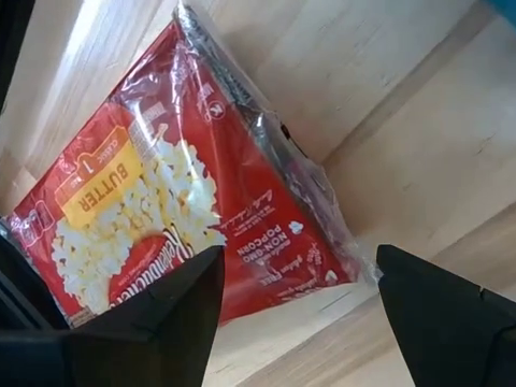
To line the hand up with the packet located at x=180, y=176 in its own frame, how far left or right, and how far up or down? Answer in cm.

Left: 4.1 cm, then up: 2.1 cm

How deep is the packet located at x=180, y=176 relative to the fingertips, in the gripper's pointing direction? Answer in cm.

Approximately 1.7 cm

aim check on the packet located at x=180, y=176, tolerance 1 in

No

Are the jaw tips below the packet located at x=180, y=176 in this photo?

Yes

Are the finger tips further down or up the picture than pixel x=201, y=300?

Up

